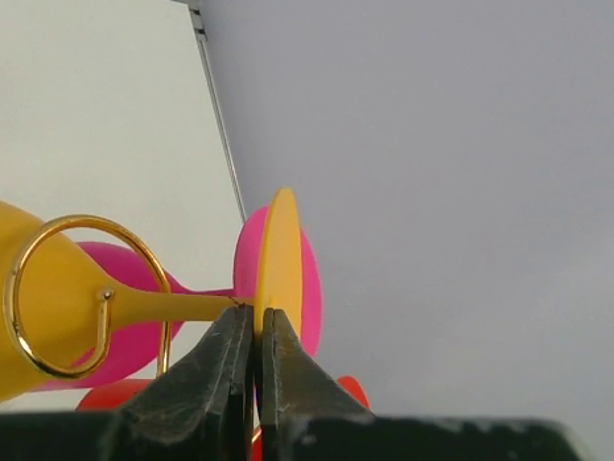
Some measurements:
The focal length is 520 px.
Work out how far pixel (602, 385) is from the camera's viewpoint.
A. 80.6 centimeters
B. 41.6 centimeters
A
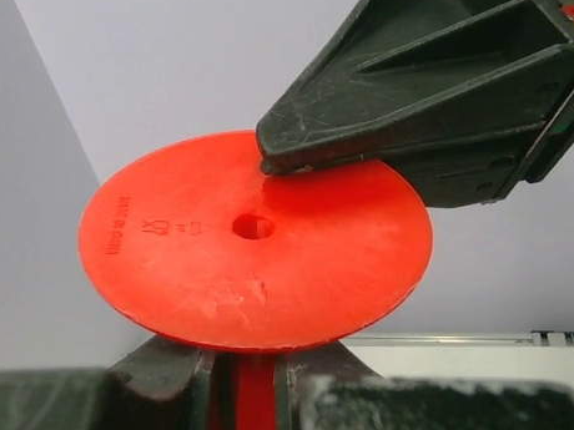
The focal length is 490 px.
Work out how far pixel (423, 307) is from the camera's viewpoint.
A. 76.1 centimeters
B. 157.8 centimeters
A
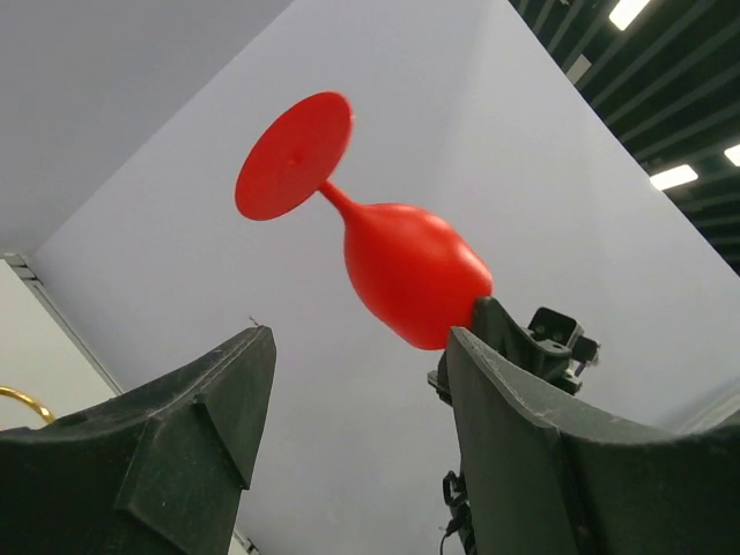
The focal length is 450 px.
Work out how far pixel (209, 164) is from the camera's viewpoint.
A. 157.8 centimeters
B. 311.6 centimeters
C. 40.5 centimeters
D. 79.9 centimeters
D
